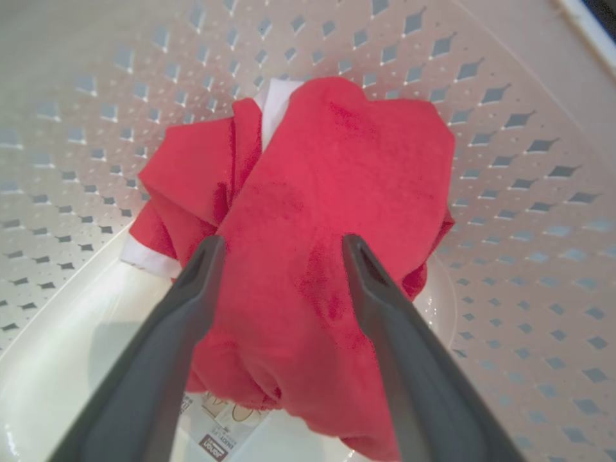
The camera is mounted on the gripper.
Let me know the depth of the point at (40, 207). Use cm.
About 10.9 cm.
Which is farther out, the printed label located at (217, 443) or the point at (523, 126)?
It would be the printed label located at (217, 443).
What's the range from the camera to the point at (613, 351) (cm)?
Maybe 11.6 cm.
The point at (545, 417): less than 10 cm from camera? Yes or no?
No
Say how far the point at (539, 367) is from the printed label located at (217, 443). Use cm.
It's about 16.7 cm.
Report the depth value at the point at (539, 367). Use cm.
13.9 cm, roughly.
